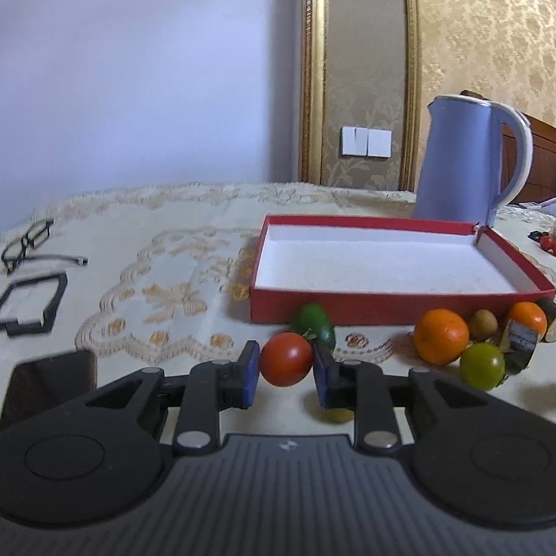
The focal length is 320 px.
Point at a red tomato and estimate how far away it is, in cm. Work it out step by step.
Location: (286, 359)
Opposite edges: (285, 332), (285, 386)
Apparent size = 386 - 332 = 54 px
True size ≈ 2.5 cm
Distance from the camera = focal length × true size / apparent size = 320 × 2.5 / 54 = 14.8 cm
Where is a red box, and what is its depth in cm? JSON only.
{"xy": [369, 269], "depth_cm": 34.8}
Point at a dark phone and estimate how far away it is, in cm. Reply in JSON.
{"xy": [45, 383], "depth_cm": 16.6}
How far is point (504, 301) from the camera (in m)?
0.24
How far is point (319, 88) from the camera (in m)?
0.82
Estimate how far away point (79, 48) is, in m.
0.68
